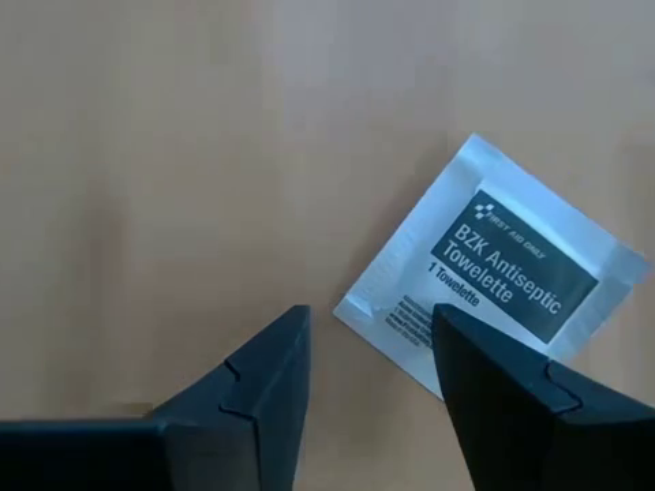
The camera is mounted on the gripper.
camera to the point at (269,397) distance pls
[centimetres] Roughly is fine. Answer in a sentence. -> The estimated depth of the point at (269,397) from the camera is 7 cm.
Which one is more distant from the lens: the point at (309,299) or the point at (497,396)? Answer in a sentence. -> Depth comparison of the point at (309,299) and the point at (497,396): the farther is the point at (309,299).
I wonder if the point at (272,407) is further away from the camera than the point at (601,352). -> no
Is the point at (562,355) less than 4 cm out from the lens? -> no
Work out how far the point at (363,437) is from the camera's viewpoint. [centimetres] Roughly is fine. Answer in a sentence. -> The point at (363,437) is at a depth of 10 cm.
